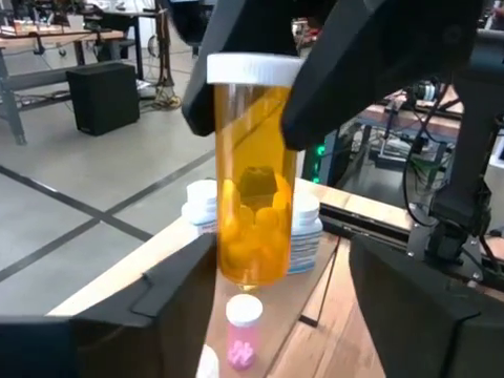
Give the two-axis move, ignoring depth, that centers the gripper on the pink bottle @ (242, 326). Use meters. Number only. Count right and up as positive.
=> (-0.024, -0.125)
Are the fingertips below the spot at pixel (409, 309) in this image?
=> no
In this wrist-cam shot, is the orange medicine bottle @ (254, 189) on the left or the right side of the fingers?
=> left
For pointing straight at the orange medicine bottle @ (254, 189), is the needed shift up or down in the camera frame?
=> up
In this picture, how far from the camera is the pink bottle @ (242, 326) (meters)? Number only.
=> 0.254
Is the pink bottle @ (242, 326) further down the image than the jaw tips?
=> yes
